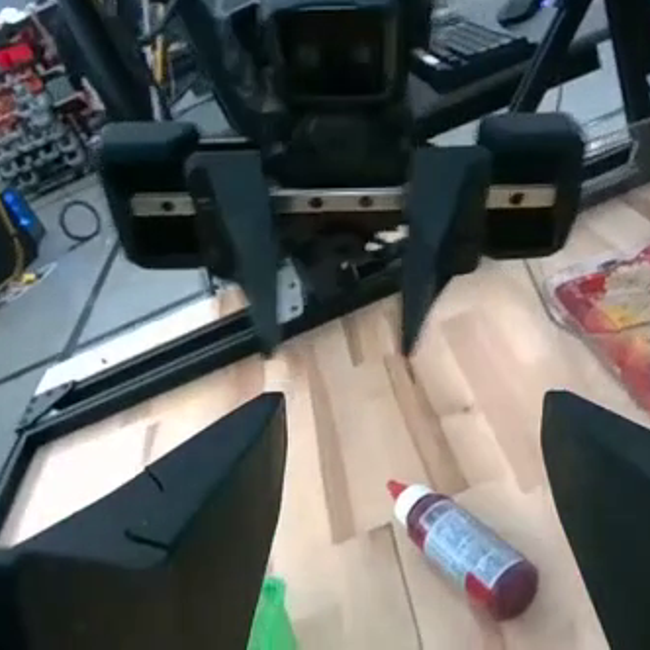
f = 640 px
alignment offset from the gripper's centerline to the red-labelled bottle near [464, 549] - right: 4.6 centimeters, then down: 18.7 centimeters
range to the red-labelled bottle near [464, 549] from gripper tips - 26.5 centimeters
